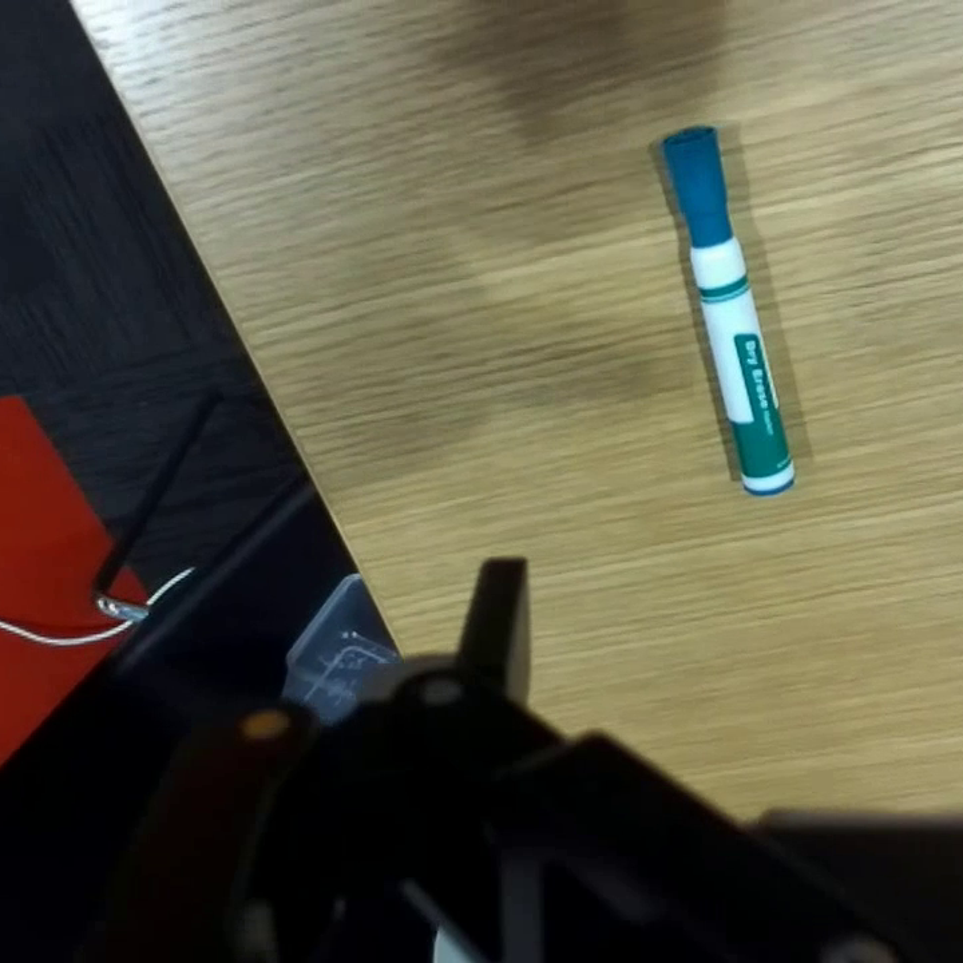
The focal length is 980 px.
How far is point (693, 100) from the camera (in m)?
0.31
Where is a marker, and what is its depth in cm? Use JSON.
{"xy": [689, 149], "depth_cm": 30.7}
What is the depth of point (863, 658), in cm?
43.6
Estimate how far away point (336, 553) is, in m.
0.84
